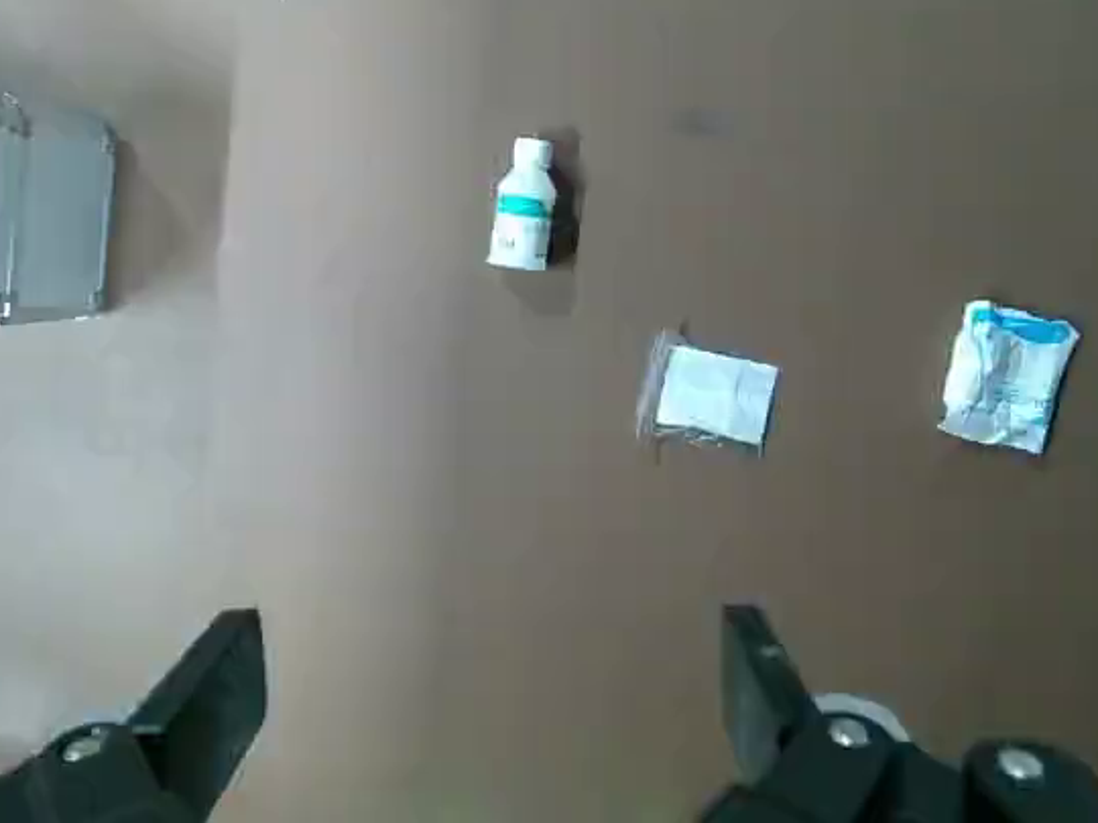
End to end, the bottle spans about 101 millimetres.
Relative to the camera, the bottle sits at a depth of 593 millimetres.
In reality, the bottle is 43 millimetres wide.
